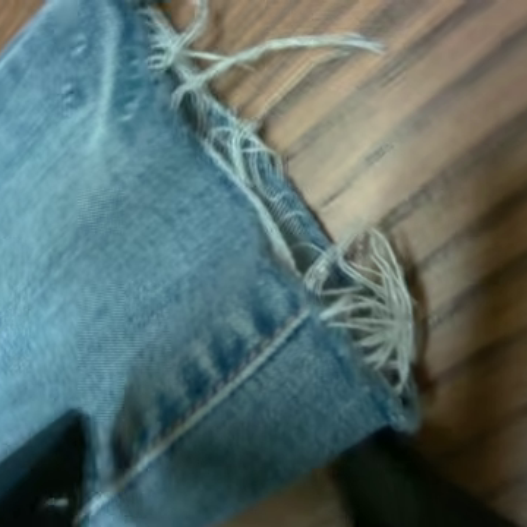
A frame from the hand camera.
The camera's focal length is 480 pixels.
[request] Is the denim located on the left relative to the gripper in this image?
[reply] Yes
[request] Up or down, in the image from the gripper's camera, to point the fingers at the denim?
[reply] Nudge it up.
